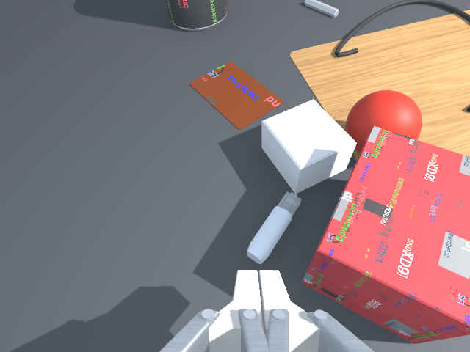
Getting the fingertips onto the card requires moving 0.4in to the left, 3.1in up and 7.1in forward.
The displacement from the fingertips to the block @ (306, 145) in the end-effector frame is 1.5in to the right, 1.9in up and 3.3in forward.
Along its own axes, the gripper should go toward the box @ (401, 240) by 2.6in to the right and 0.9in up.
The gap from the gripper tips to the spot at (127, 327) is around 3.8in.
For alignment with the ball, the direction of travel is right.
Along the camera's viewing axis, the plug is 7.5in out.
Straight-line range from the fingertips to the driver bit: 13.6in.
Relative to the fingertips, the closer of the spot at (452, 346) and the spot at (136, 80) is the spot at (452, 346).
